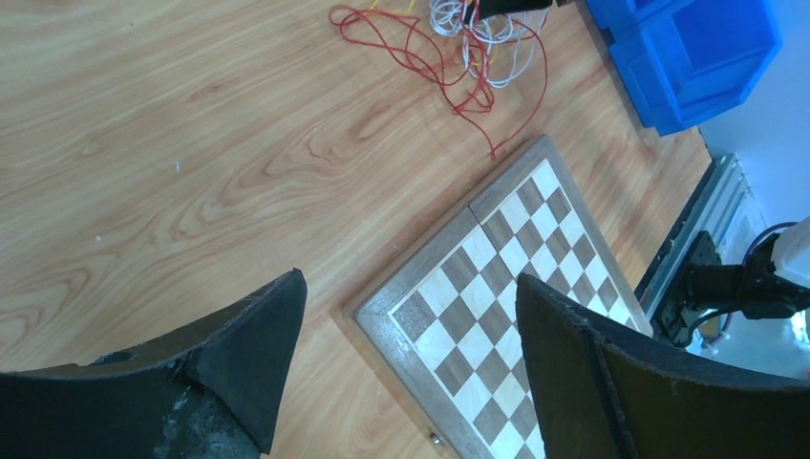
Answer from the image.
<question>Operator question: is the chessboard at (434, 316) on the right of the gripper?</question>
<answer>Yes.</answer>
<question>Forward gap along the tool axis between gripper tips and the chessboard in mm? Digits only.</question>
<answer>82</answer>
